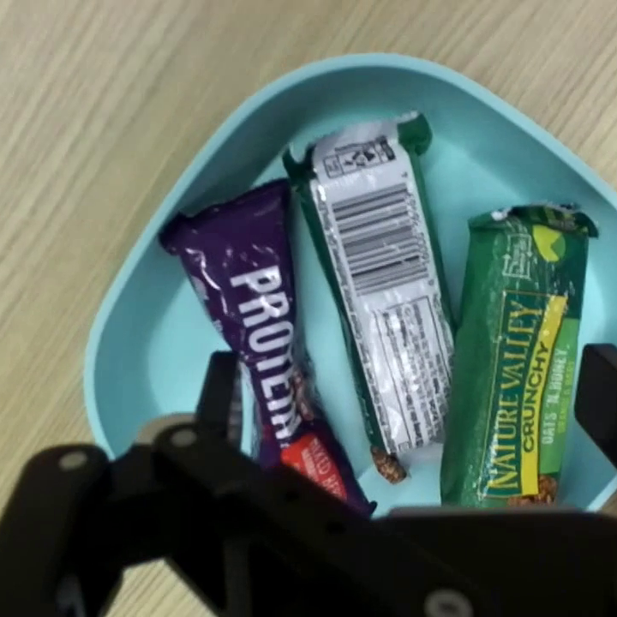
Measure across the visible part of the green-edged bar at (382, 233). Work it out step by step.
Real size ≈ 11.0 cm
Edge pixels: (350, 125), (443, 432)
Size in the image = √((443 − 350)² + (432 − 125)²) = 321 px
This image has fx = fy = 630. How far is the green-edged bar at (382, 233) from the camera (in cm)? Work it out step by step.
Distance from the camera = focal length × real size ÷ size in the image = 630 × 11.0 ÷ 321 = 21.6 cm
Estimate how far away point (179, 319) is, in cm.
23.9
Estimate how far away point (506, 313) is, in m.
0.197
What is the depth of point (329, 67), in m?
0.188
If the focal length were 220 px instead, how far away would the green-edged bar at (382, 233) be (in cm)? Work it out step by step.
Distance from the camera = focal length × real size ÷ size in the image = 220 × 11.0 ÷ 321 = 7.5 cm
